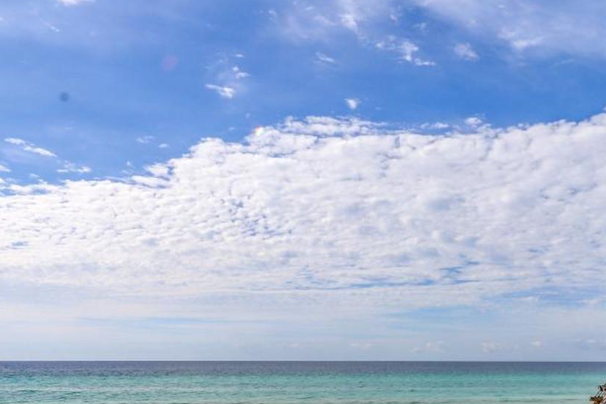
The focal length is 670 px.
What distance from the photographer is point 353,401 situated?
4945cm

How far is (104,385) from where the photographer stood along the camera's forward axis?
236 ft

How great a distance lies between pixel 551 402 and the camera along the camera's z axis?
151ft

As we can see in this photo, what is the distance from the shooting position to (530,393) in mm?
56394

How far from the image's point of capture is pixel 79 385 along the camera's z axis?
72.5 m

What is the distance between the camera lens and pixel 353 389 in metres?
63.0

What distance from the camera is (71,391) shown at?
211ft

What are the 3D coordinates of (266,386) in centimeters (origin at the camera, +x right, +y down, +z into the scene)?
(-318, 1904, 6868)

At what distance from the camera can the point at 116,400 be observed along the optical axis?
5262cm

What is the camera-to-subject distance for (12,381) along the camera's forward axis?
81427 mm
